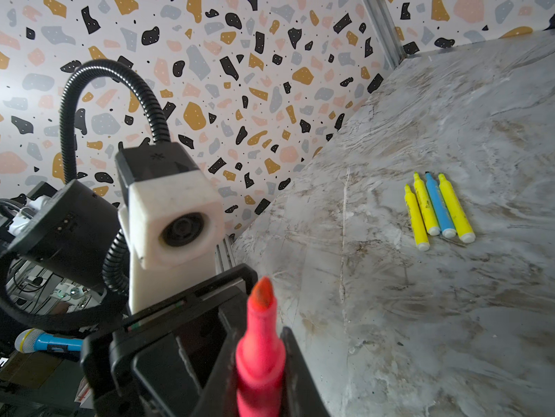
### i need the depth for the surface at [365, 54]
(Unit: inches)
27.6

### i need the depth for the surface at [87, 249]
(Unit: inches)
5.8

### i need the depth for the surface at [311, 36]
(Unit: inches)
25.0

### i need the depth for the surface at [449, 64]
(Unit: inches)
21.5

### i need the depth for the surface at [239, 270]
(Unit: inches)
6.3

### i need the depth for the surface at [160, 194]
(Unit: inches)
3.4

